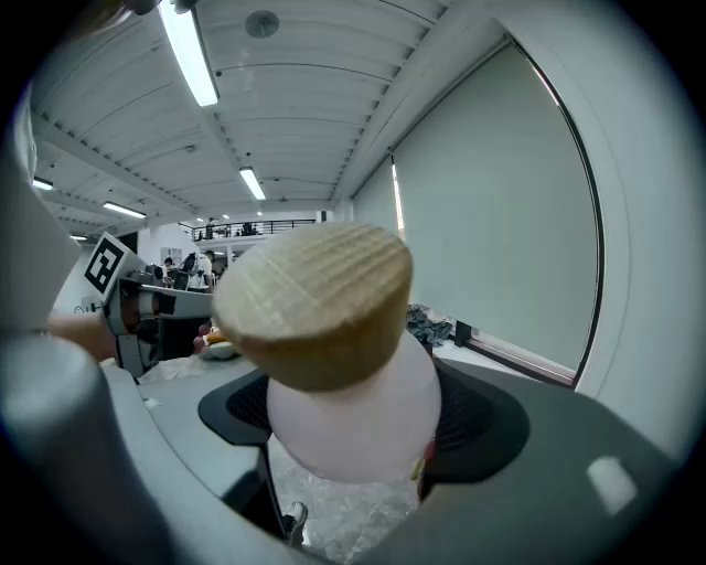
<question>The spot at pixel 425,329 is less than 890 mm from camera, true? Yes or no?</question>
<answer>no</answer>
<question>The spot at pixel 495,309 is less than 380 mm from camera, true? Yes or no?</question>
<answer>no</answer>
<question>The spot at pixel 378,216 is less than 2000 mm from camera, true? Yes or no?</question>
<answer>no</answer>
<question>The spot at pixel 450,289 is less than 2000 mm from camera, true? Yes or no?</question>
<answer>yes</answer>
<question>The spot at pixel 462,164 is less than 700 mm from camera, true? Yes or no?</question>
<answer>no</answer>
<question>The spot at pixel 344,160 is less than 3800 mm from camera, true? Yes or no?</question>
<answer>yes</answer>
